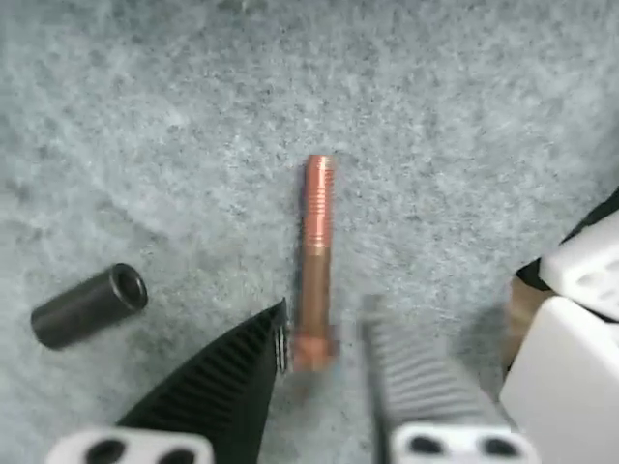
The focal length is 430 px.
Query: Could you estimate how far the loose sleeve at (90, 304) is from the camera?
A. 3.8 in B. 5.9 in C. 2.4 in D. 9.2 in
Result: B. 5.9 in
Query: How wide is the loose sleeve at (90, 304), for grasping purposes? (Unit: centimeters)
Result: 1.8 cm
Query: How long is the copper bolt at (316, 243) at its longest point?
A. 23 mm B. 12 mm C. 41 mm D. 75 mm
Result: D. 75 mm
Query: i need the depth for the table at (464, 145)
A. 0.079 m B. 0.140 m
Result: B. 0.140 m
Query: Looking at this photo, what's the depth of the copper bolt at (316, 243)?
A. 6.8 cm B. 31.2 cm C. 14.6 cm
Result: C. 14.6 cm
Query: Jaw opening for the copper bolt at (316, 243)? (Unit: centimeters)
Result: 1.0 cm
